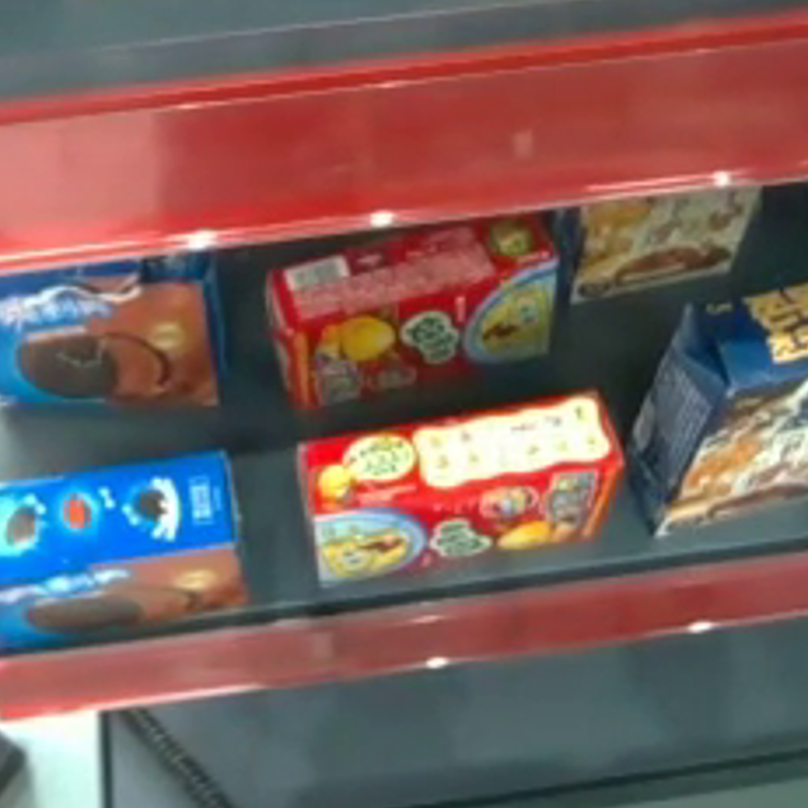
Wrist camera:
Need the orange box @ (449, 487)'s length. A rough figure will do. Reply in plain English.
Best guess, 14 cm.
